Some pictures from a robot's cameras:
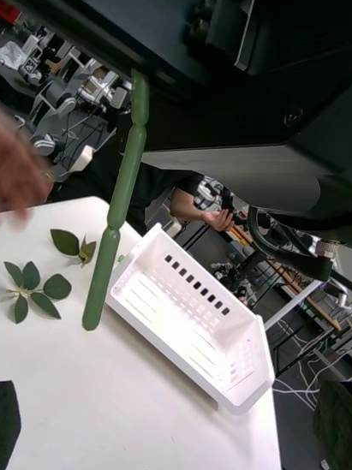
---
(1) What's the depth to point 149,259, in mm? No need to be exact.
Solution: Around 854 millimeters
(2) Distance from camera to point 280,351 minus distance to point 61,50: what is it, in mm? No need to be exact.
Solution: Around 1437 millimeters
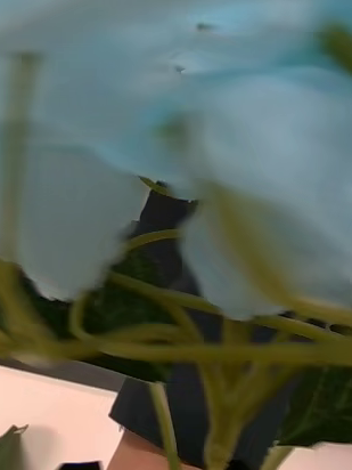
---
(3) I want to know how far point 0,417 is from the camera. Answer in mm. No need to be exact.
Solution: Around 506 millimeters
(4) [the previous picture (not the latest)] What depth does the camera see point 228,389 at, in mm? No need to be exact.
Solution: Around 697 millimeters
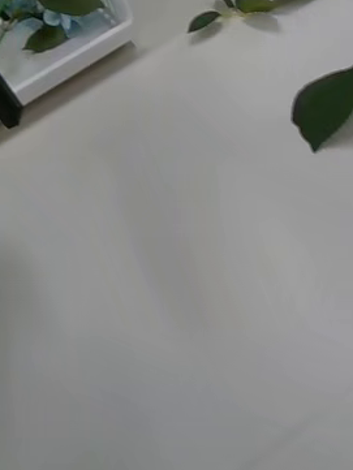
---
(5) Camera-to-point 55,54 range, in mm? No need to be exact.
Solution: Around 648 millimeters
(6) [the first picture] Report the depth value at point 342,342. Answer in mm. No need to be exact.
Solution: Around 4402 millimeters
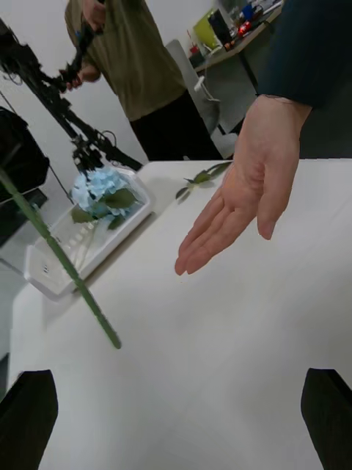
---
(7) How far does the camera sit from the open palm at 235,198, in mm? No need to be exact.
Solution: Around 284 millimeters
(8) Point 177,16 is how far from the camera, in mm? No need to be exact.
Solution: Around 2256 millimeters
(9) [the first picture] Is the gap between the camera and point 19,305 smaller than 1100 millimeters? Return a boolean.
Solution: True
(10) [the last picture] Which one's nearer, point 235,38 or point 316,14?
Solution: Point 316,14
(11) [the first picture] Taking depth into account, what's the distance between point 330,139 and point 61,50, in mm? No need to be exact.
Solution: Around 2393 millimeters
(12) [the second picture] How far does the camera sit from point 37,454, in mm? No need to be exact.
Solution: Around 459 millimeters
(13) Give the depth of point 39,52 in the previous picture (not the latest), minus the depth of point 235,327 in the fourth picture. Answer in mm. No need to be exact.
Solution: 302 millimeters
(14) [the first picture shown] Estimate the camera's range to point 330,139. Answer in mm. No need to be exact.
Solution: Around 80 millimeters
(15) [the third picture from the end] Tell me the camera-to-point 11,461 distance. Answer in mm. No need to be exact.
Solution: Around 456 millimeters
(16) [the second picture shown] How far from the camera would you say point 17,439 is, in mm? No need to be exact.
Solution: Around 476 millimeters
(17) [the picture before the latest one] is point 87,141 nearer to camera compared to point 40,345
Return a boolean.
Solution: False
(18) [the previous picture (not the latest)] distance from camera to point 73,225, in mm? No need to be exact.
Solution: Around 466 millimeters
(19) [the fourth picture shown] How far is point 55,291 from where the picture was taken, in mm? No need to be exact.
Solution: Around 696 millimeters
